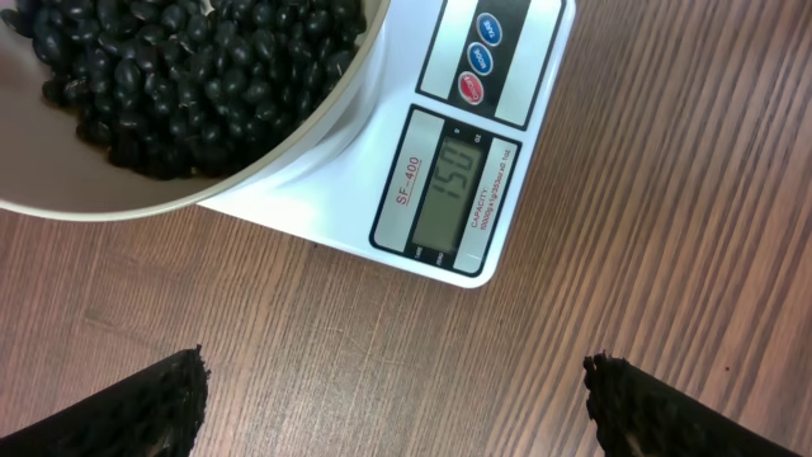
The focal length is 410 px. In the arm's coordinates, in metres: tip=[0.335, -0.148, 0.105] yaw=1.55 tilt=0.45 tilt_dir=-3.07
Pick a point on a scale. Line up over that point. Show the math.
Scale: at (399, 194)
Where the gripper would land: (415, 294)
Error right in the image: about -0.008 m
Error up in the image: about 0.049 m
Image right, in the arm's axes = (cos(yaw), sin(yaw)) = (cos(1.55), sin(1.55)) = (0.021, 1.000)
Image up, in the arm's axes = (-sin(yaw), cos(yaw)) = (-1.000, 0.021)
Move = error right * image right + error up * image up = -0.008 * (0.021, 1.000) + 0.049 * (-1.000, 0.021) = (-0.049, -0.007) m
Target = tip + move = (0.335, -0.148) + (-0.049, -0.007) = (0.286, -0.155) m
Length of the move = sqrt((-0.049)^2 + (-0.007)^2) = 0.049 m
Lined up before the move (within 0.02 m)? 0.049 >= 0.02, so no
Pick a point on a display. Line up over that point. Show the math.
Display: at (452, 183)
Where the gripper would land: (415, 294)
Error right in the image: about 0.017 m
Error up in the image: about 0.055 m
Image right, in the arm's axes = (cos(yaw), sin(yaw)) = (cos(1.55), sin(1.55)) = (0.021, 1.000)
Image up, in the arm's axes = (-sin(yaw), cos(yaw)) = (-1.000, 0.021)
Move = error right * image right + error up * image up = 0.017 * (0.021, 1.000) + 0.055 * (-1.000, 0.021) = (-0.055, 0.018) m
Target = tip + move = (0.335, -0.148) + (-0.055, 0.018) = (0.280, -0.130) m
Length of the move = sqrt((-0.055)^2 + 0.018^2) = 0.058 m
Lined up before the move (within 0.02 m)? 0.058 >= 0.02, so no
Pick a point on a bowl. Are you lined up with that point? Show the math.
Bowl: at (64, 184)
Where the gripper would land: (415, 294)
Error right in the image: about -0.113 m
Error up in the image: about 0.048 m
Image right, in the arm's axes = (cos(yaw), sin(yaw)) = (cos(1.55), sin(1.55)) = (0.021, 1.000)
Image up, in the arm's axes = (-sin(yaw), cos(yaw)) = (-1.000, 0.021)
Move = error right * image right + error up * image up = -0.113 * (0.021, 1.000) + 0.048 * (-1.000, 0.021) = (-0.050, -0.112) m
Target = tip + move = (0.335, -0.148) + (-0.050, -0.112) = (0.285, -0.260) m
Length of the move = sqrt((-0.050)^2 + (-0.112)^2) = 0.123 m
Lined up (within 0.02 m)? 0.123 >= 0.02, so no
